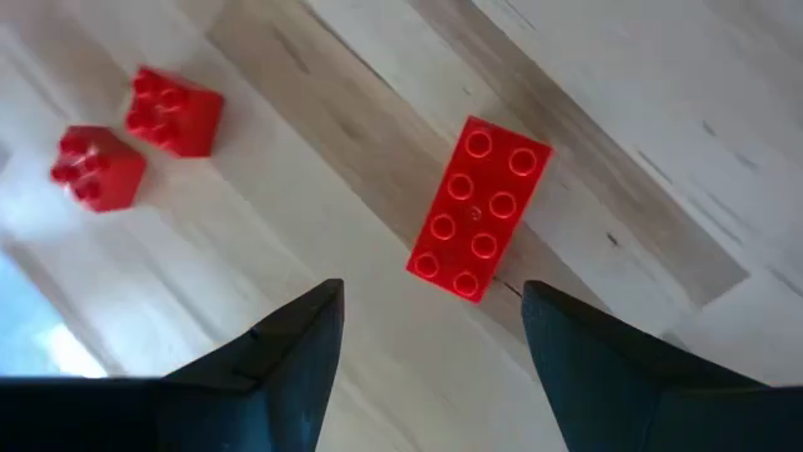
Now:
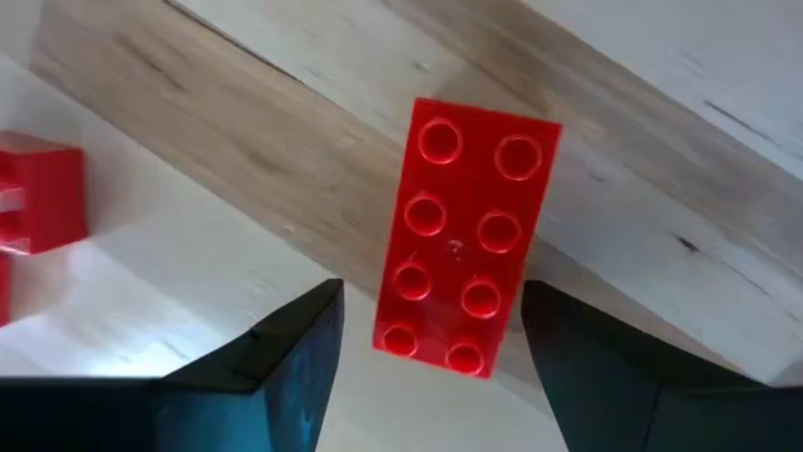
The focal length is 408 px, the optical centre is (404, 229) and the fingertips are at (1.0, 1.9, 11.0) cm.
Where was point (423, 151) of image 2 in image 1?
[467, 147]
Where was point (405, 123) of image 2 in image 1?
[452, 125]
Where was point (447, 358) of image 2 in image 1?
[455, 282]
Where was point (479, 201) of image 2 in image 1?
[495, 184]
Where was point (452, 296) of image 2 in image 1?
[466, 241]
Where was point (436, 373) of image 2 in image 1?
[443, 294]
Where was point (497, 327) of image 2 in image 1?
[491, 264]
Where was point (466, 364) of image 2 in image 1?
[465, 289]
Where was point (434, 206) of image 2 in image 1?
[467, 182]
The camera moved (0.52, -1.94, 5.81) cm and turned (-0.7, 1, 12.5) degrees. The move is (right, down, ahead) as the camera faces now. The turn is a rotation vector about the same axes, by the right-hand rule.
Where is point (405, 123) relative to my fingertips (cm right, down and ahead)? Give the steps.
Match in image 1: (452, 125)
Lens distortion: small, but the shift is too small to rely on once the turn is undone
Estimated depth ≈ 11.1 cm
Right of the camera = (x − centre x) × depth ÷ focal length = (405 − 404) × 11.1 ÷ 408 = 0.0 cm
Down from the camera = (y − centre y) × depth ÷ focal length = (123 − 229) × 11.1 ÷ 408 = -2.9 cm
From the fingertips = (right, down, depth) − fingertips = (0.0, -2.9, 11.1) − (1.0, 1.9, 11.0) = (-1.0, -4.8, 0.1) cm
Between the fingers? no
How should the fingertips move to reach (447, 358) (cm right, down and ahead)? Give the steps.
Match in image 1: (455, 282)
Lens distortion: small
Corrected for the turn = (455, 282) rotated by (0.7, -1, -12.5) degrees = (457, 265)
Shift in y = 265 − 358 = -93 px
Pixels from centre = 265 − 229 = 36 px
Depth = (focal length × move down − pixels from centre × move ahead) ÷ shift = (408 × (-1.94) − 36 × 5.81) ÷ (-93) = (-791.52 − 209.16) ÷ (-93) = -1000.68 ÷ (-93) = 10.8 cm
Right of the camera = (x − centre x) × depth ÷ focal length = (447 − 404) × 10.8 ÷ 408 = 1.1 cm
Down from the camera = (y − centre y) × depth ÷ focal length = (358 − 229) × 10.8 ÷ 408 = 3.4 cm
From the fingertips = (right, down, depth) − fingertips = (1.1, 3.4, 10.8) − (1.0, 1.9, 11.0) = (0.1, 1.5, -0.2) cm
Between the fingers? maybe
